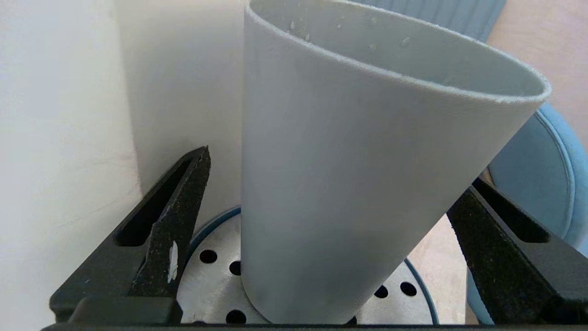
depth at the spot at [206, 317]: 13.1 centimeters
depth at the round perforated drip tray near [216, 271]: 14.9 centimeters
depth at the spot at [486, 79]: 9.6 centimeters
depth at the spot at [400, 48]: 11.3 centimeters
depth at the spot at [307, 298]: 10.7 centimeters
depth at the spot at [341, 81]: 5.5 centimeters
